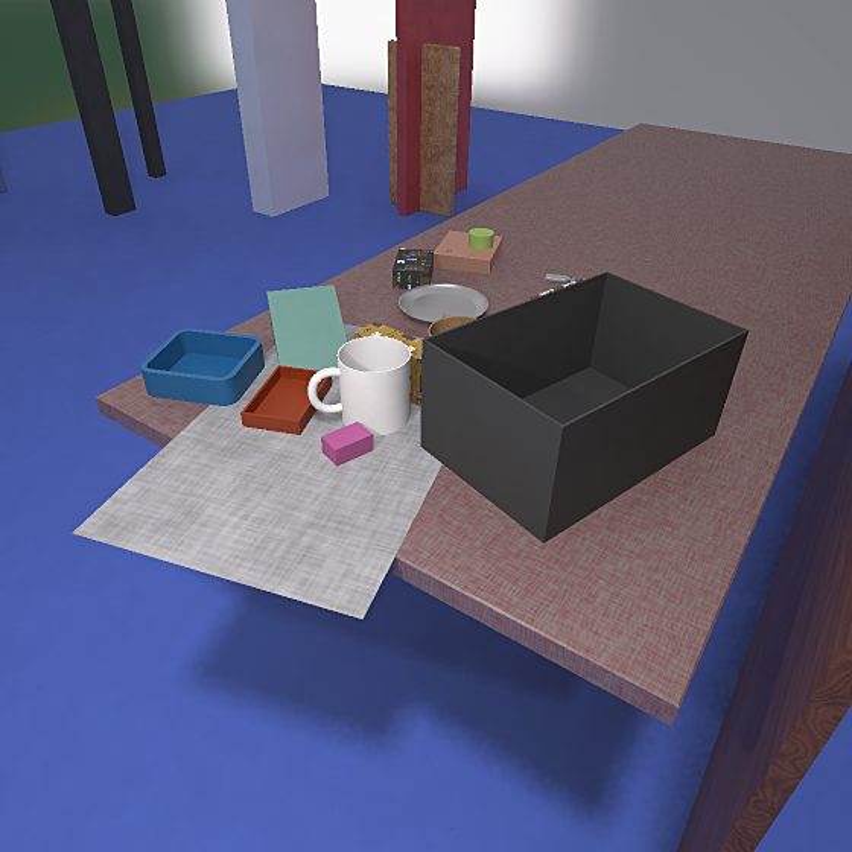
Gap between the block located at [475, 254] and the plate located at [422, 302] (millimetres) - 85 mm
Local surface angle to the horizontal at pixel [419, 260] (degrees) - 0°
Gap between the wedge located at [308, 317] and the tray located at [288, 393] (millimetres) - 8 mm
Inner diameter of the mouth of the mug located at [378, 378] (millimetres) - 82 mm
